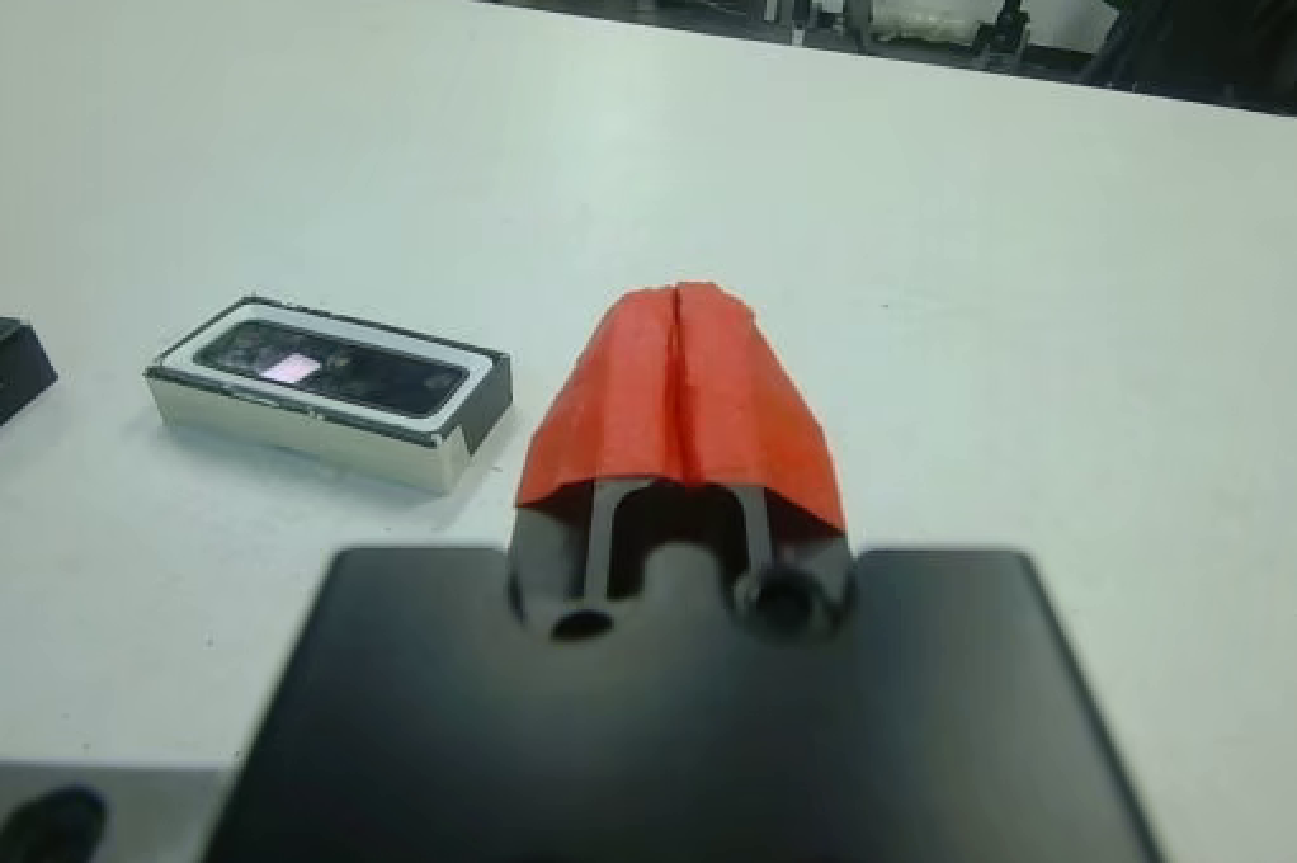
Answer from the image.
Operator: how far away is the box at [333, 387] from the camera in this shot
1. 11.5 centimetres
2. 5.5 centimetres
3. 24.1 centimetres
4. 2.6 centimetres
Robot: 3
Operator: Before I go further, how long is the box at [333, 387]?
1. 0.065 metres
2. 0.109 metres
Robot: 2
